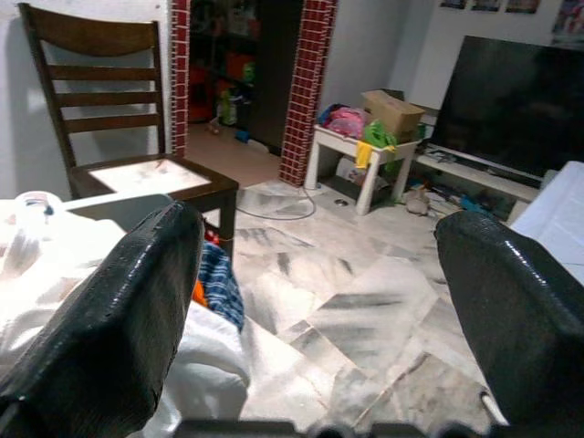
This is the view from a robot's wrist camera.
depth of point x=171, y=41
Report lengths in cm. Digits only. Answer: 131.1
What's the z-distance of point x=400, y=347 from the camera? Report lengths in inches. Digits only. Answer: 48.4
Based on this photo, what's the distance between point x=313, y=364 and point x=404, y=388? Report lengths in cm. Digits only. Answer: 27.6
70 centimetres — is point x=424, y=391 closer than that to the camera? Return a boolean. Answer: False
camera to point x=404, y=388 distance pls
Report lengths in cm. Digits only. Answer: 108.7
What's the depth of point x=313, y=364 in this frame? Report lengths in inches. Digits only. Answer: 44.2
